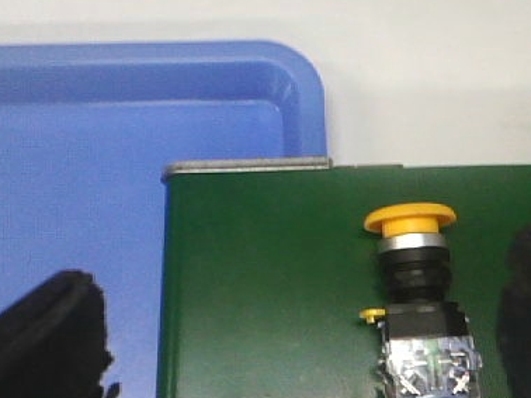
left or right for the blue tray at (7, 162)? Left
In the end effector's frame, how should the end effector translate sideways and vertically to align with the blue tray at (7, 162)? 0.156 metres left / 0.064 metres down
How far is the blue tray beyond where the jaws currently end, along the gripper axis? ~0.257 metres
